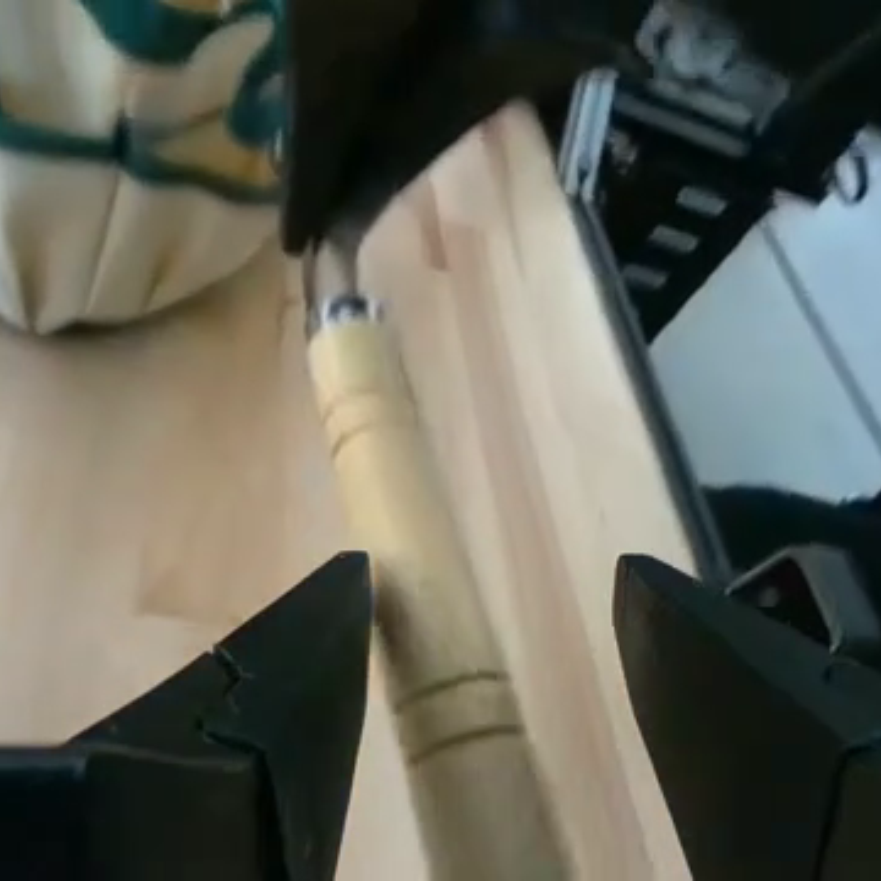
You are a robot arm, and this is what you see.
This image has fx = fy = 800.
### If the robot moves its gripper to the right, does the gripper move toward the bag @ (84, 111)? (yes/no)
no

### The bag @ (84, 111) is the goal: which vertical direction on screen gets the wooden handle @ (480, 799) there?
up

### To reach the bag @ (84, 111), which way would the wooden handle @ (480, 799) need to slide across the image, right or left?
left

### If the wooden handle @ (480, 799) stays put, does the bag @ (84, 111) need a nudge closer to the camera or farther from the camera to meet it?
closer

